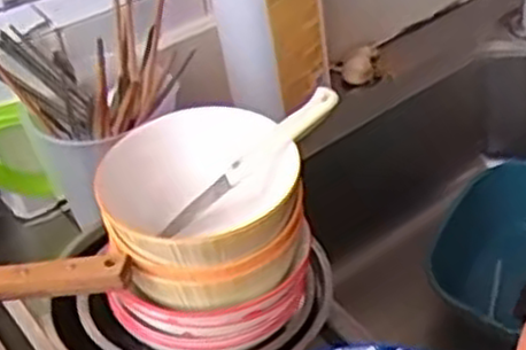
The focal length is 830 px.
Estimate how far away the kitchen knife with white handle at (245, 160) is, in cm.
63.0
